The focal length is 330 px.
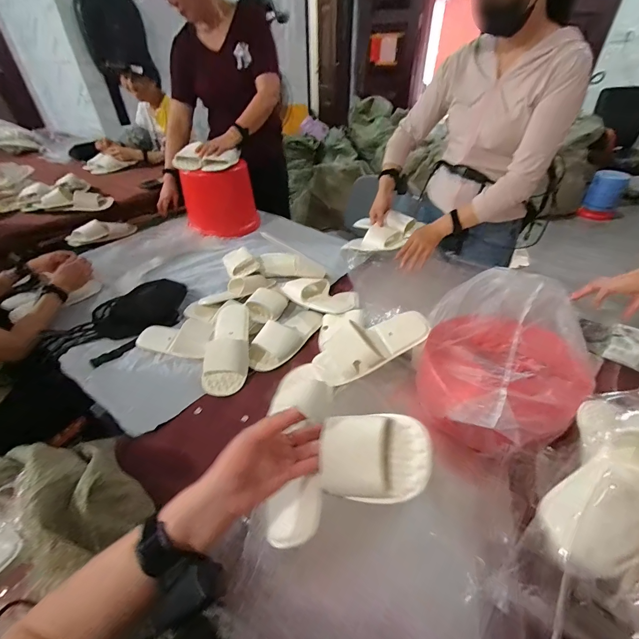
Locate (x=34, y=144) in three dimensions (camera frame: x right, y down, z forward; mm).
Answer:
(-1658, -1016, 1940)

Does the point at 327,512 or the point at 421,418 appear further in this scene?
the point at 421,418

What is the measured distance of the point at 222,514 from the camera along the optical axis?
327mm

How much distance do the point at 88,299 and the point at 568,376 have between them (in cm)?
126.2

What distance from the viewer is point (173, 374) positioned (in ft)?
2.58

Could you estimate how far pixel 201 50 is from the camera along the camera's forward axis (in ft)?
4.42

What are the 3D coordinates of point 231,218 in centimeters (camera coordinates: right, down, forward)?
(-38.0, -43.7, 143.0)

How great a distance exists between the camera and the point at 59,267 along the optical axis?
3.350 ft

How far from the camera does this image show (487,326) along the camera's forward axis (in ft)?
2.18

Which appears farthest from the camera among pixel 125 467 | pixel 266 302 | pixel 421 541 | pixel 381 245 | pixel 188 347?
pixel 381 245

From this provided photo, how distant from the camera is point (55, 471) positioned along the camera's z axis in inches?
17.62

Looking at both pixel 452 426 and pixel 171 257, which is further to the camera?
pixel 171 257

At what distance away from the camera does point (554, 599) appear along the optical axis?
405 millimetres

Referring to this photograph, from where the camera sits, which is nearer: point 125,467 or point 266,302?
point 125,467

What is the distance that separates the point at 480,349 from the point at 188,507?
0.58 metres

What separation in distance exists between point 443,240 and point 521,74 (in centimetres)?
43.6

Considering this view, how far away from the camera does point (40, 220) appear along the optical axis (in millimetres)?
1260

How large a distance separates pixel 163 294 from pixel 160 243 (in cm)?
42.1

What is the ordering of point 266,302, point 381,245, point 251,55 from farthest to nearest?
point 251,55 → point 381,245 → point 266,302

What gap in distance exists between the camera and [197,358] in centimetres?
83.1

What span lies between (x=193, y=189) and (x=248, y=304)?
67.4cm

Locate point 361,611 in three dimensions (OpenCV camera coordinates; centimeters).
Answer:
(5.5, 38.2, 42.3)

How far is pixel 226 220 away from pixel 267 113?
0.46 metres
